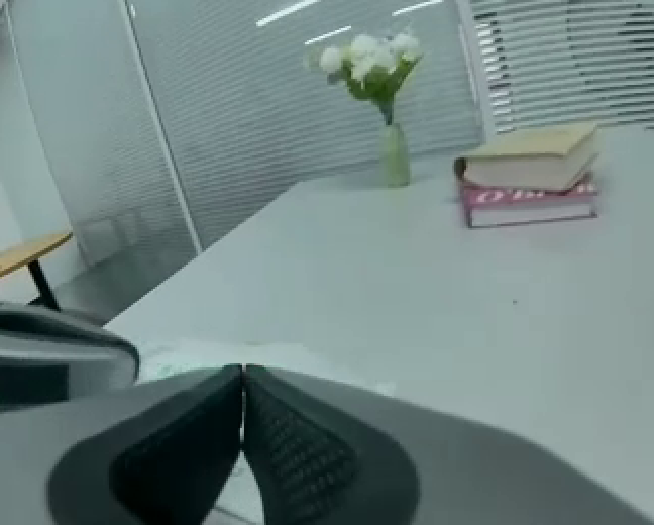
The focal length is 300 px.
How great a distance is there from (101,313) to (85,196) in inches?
39.20

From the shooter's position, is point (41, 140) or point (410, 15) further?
point (41, 140)

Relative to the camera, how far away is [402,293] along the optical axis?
303 millimetres

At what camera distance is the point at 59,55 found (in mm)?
955

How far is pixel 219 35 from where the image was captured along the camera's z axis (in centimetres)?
79.4

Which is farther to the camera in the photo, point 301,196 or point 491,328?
point 301,196

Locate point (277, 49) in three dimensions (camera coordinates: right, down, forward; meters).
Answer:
(-0.121, -0.643, 0.785)

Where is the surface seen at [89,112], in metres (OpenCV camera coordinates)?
(-1.133, -0.729, 1.075)

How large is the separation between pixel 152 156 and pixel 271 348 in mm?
1245

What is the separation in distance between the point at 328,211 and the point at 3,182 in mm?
3126

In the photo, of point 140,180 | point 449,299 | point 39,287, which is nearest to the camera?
point 449,299

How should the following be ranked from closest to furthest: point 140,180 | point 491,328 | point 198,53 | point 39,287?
1. point 491,328
2. point 198,53
3. point 140,180
4. point 39,287

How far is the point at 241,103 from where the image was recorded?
899 millimetres

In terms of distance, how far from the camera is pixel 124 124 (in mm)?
1058

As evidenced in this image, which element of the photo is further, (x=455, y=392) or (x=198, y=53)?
(x=198, y=53)

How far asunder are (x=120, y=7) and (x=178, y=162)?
736 mm

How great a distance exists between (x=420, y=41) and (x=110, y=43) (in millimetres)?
1241

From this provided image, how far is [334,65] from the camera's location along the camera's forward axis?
50.0 cm

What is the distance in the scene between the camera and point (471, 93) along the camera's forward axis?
0.728 metres

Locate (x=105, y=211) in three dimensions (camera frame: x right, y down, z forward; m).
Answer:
(-1.183, -0.257, 1.347)

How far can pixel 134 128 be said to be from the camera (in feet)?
3.458

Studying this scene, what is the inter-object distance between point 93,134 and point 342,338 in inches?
63.01

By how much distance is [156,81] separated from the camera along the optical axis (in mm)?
925
